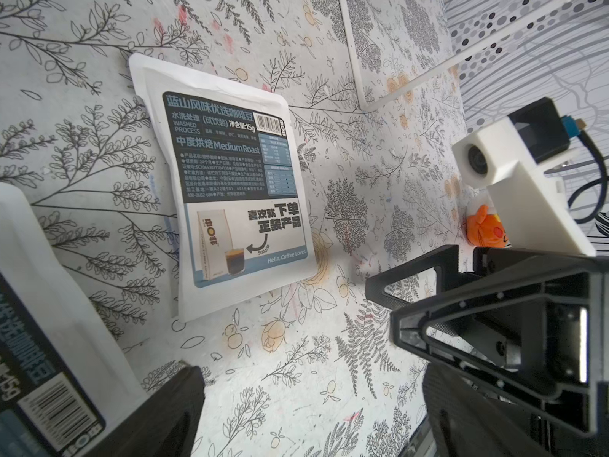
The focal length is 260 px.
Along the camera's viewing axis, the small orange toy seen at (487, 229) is 40.4 cm out.
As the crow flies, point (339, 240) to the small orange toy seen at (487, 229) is 32.1 cm.
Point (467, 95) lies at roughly 58.5 cm from the camera.
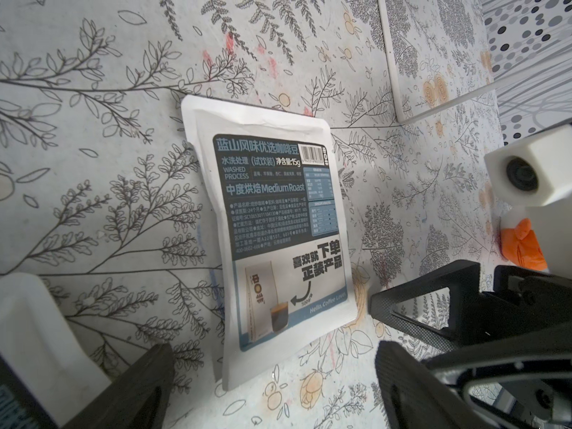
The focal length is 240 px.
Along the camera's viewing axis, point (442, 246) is 27.0 cm out.
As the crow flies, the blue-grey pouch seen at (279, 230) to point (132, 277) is 6.7 cm.
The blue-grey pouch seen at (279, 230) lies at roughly 12.4 cm from the camera.
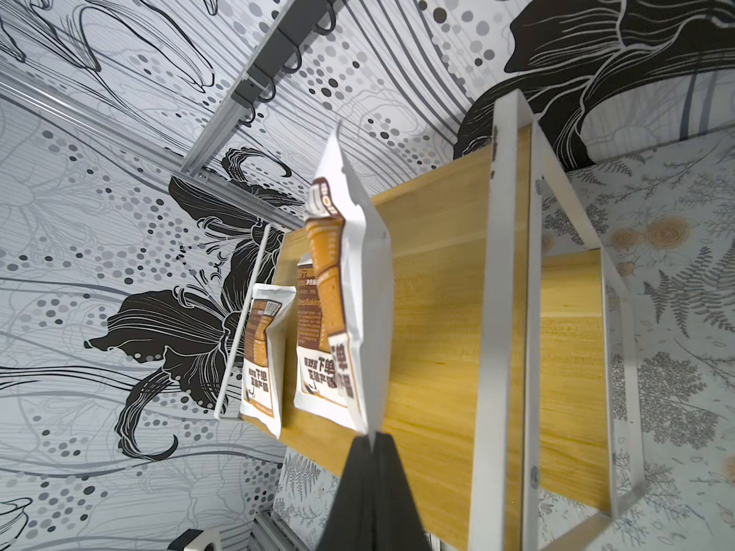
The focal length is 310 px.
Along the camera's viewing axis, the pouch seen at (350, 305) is 9.6 cm out.
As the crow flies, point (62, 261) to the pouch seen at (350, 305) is 78.6 cm.
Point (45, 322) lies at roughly 59.3 cm from the camera.
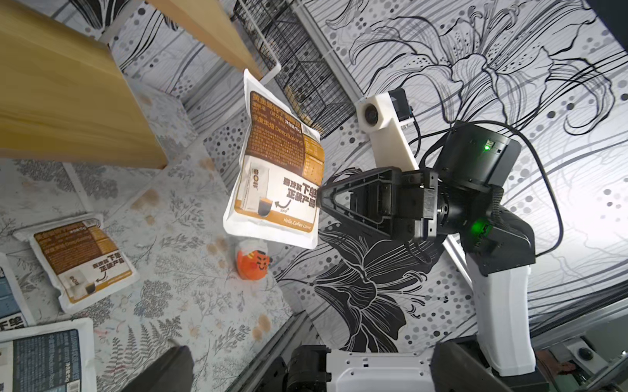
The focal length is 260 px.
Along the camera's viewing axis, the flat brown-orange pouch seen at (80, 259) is 32.9 cm out.
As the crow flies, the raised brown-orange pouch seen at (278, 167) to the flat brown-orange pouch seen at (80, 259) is 32.1 cm.
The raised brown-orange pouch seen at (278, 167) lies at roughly 20.1 cm from the camera.
